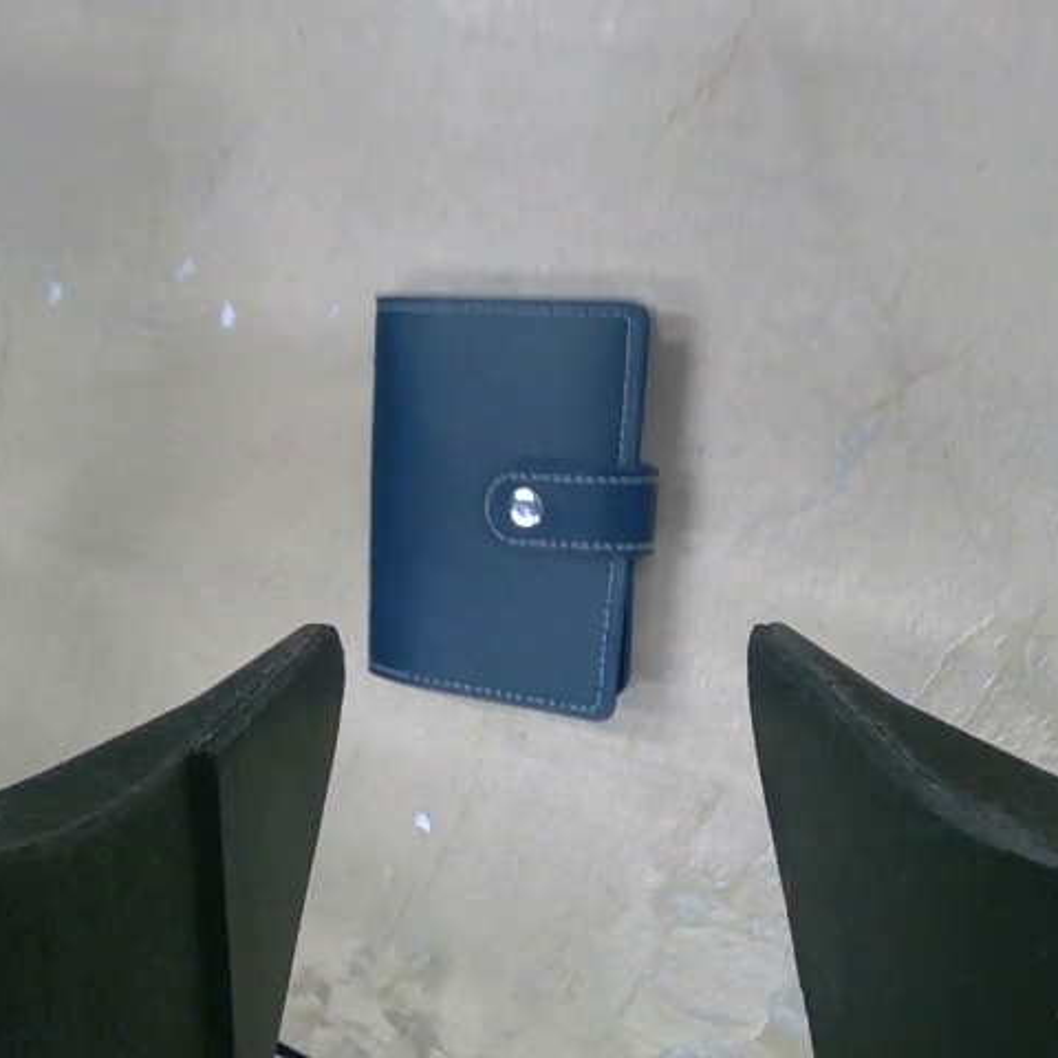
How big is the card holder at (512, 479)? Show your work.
Actual size ≈ 10.2 cm
Opposite edges: (508, 702), (519, 301)
Apparent size = √((519 - 508)² + (702 - 301)²) = 401 px
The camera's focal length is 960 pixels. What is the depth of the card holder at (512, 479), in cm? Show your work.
Distance from the camera = focal length × actual size / apparent size = 960 × 10.2 / 401 = 24.4 cm
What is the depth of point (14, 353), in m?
0.325
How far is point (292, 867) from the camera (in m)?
0.117
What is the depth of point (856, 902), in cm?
9.4
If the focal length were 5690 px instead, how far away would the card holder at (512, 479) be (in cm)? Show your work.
Distance from the camera = focal length × actual size / apparent size = 5690 × 10.2 / 401 = 144.7 cm
